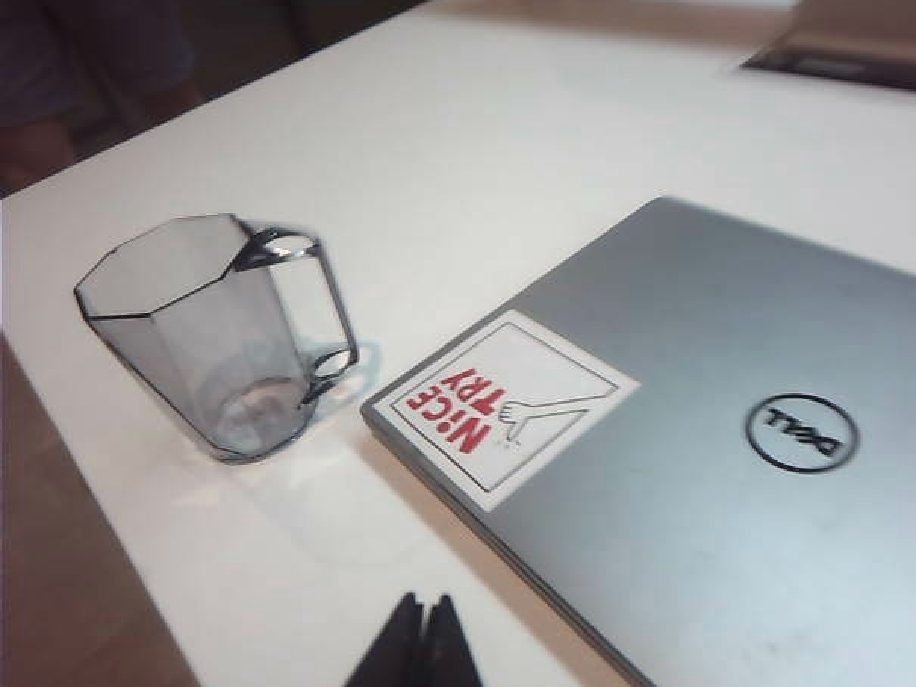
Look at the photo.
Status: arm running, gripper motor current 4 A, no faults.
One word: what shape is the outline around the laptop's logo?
Oval
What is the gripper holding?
Nothing
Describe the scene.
A clear, angular mug with a handle stands on a white table next to a closed grey Dell laptop. The laptop has a white sticker with red lettering and a drawing of a hand. Dark gripper tips show at the bottom edge, and the background is blurry.
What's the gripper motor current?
4 A
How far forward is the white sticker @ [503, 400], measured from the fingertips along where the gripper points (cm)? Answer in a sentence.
The gripper's remaining advance to be level with the white sticker @ [503, 400] is 19.8 cm.
